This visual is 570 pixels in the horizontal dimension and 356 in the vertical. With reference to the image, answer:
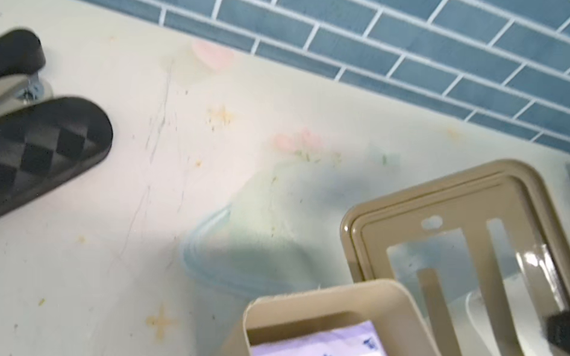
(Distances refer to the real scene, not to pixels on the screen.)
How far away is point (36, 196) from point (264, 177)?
20.2cm

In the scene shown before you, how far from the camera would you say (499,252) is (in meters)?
0.284

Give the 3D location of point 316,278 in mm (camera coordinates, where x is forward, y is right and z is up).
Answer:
(355, 23, -81)

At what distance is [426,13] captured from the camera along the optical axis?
1.717 ft

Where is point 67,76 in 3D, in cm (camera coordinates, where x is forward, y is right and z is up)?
(36.1, -21.1, 9.1)

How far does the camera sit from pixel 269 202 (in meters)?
0.381

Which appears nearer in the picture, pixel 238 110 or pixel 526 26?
pixel 238 110

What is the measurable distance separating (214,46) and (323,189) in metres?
0.211

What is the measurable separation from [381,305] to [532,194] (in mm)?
110

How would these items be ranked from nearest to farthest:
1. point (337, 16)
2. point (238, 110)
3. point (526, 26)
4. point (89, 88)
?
point (89, 88), point (238, 110), point (337, 16), point (526, 26)

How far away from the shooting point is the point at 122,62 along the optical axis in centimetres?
40.2

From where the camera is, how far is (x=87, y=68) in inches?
14.86

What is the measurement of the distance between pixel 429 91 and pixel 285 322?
463 millimetres

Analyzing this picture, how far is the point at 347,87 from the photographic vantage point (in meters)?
0.549

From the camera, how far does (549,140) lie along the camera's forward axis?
2.335 feet

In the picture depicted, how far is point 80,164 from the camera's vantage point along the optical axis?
0.293 metres

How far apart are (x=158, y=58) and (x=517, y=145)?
52.1 cm

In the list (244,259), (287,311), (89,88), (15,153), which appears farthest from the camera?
(89,88)

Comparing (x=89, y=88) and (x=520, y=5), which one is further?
(x=520, y=5)

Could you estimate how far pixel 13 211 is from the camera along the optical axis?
0.885ft

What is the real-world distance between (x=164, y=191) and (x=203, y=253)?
62mm

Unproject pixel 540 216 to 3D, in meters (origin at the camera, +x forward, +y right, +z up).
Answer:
(0.268, 0.148, -0.021)

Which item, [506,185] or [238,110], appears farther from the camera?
[238,110]
